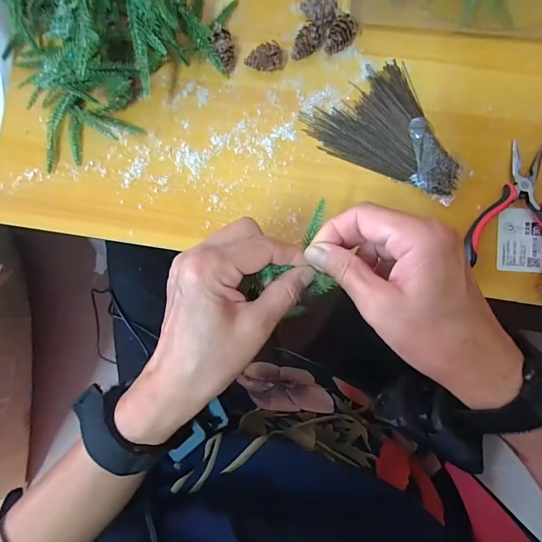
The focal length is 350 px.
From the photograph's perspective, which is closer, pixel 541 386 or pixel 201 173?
pixel 541 386

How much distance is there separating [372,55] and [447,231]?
0.248m

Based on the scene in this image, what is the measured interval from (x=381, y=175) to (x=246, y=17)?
0.207m

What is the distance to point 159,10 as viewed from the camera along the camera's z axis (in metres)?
0.296

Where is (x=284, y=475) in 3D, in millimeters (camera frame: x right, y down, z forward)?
(9, 137, 234)

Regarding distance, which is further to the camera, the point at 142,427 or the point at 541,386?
the point at 142,427

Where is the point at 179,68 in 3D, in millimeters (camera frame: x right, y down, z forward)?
(-92, -203, 351)

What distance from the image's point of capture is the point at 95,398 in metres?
0.220

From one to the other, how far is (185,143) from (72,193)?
125 mm

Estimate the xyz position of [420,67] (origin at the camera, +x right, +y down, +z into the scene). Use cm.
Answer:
(14.4, -19.6, 33.7)

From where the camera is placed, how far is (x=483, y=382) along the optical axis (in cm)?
17.7

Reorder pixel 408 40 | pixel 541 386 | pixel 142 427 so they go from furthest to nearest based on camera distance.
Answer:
pixel 408 40
pixel 142 427
pixel 541 386

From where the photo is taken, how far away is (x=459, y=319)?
0.577 feet

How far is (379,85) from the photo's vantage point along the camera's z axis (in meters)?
0.336

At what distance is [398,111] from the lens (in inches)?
12.94

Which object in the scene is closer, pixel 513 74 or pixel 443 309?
pixel 443 309

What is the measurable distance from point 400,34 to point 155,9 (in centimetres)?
23.1

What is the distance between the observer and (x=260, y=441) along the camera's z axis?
245 millimetres

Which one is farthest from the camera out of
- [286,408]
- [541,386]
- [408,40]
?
[408,40]

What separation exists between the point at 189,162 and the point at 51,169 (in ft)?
0.458

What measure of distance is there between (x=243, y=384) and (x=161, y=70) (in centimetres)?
32.2

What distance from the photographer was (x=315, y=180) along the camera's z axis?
1.118 ft

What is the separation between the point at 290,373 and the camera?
365 millimetres
